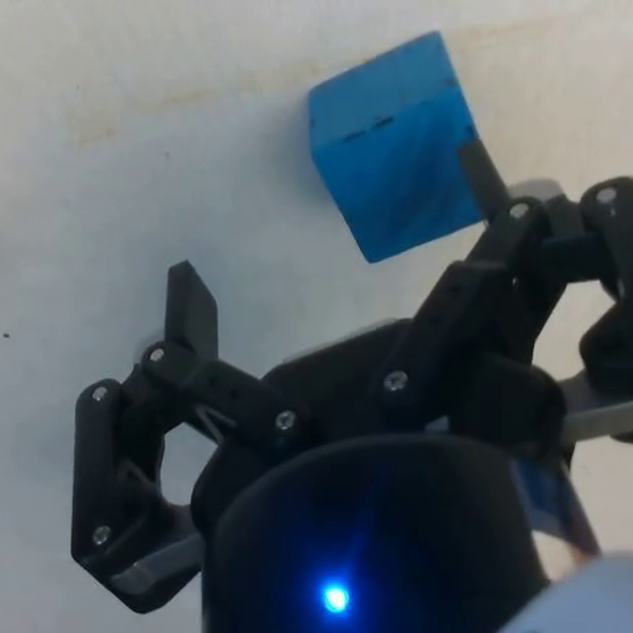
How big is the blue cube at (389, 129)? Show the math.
Real size ≈ 6.8 cm
Opposite edges: (363, 63), (433, 239)
Size in the image = sqrt((433 - 363)^2 + (239 - 63)^2) = 189 px
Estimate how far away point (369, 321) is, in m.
0.358
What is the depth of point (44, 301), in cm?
36.7
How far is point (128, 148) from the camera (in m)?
0.317
